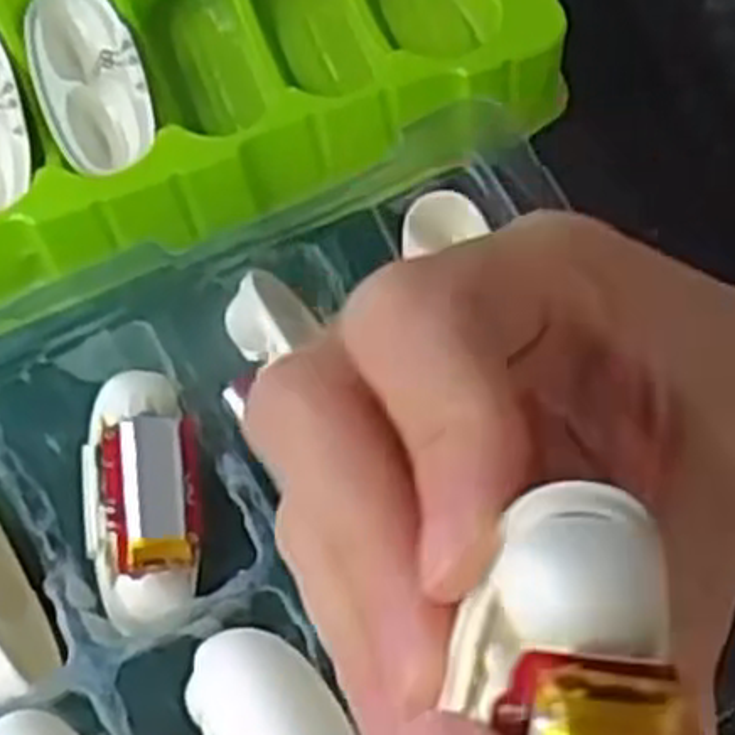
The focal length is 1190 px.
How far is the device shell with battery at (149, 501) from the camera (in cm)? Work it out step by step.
Opposite edges: (134, 369), (148, 627)
True span ≈ 5.9 cm
Apparent span = sqrt((148 - 134)^2 + (627 - 369)^2) = 258 px
Depth = focal length * true span / apparent span = 1190 * 5.9 / 258 = 27.2 cm
